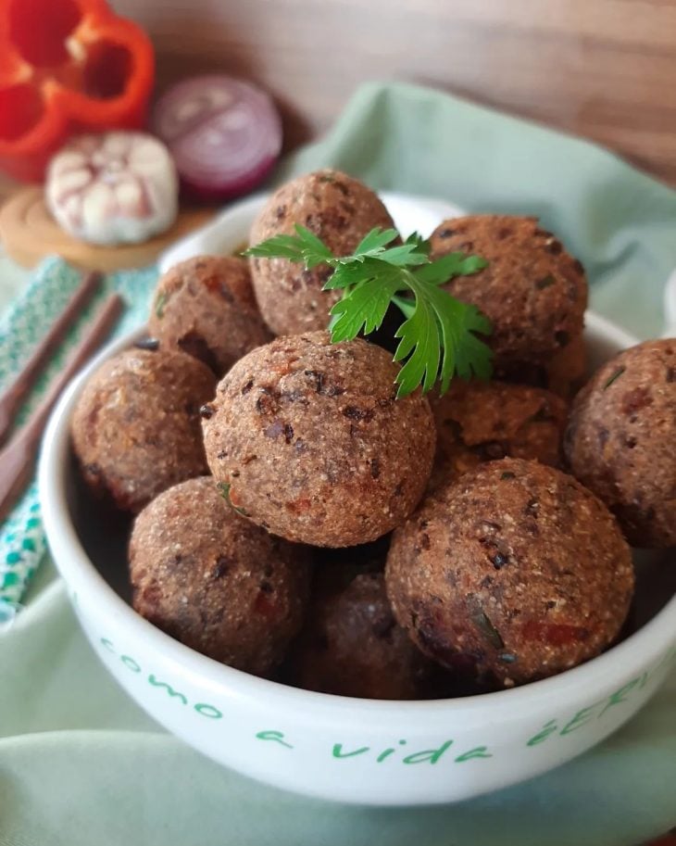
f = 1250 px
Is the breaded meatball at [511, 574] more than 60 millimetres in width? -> No
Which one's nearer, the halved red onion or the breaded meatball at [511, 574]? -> The breaded meatball
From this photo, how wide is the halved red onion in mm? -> 54 millimetres
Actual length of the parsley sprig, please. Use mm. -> 50 millimetres
